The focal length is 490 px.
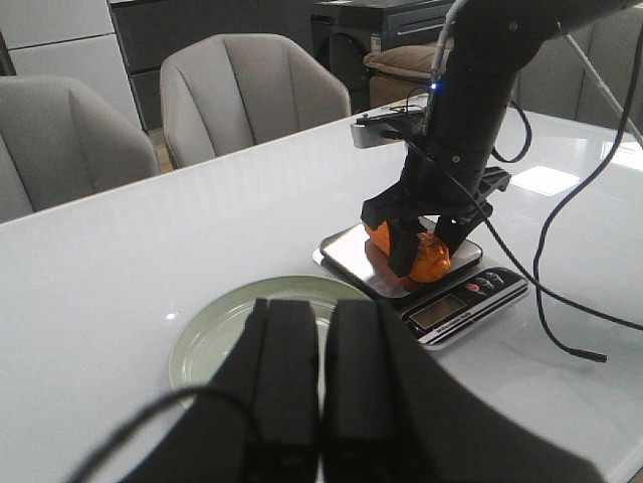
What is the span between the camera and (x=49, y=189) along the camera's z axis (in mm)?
1058

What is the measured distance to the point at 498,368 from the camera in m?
0.432

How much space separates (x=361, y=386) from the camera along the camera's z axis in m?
0.085

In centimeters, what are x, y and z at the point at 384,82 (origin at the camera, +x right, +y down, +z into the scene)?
(24.4, -54.0, 194.8)

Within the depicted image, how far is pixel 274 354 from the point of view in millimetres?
90

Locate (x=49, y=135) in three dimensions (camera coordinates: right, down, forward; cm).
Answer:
(-56.7, -17.4, 103.3)

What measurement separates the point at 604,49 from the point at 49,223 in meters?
1.141

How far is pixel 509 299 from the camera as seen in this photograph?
18.74 inches

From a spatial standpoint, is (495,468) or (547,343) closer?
(495,468)

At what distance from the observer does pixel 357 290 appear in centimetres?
49.4

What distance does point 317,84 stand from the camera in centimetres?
124.8

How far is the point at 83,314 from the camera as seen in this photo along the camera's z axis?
55.7cm

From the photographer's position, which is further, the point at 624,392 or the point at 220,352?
the point at 220,352

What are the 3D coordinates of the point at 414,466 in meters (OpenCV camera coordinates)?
(0.012, 0.033, 0.066)

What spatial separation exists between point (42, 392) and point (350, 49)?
2.034 m

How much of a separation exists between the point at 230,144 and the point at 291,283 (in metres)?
0.787

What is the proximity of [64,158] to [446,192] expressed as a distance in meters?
0.909

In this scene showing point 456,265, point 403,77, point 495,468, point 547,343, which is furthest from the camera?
point 403,77

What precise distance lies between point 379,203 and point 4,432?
0.377m

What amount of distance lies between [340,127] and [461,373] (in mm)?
687

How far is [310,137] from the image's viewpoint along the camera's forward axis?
3.255 ft

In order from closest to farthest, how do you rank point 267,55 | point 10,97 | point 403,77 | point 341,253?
point 341,253 → point 10,97 → point 267,55 → point 403,77

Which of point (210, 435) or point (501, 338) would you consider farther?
point (501, 338)
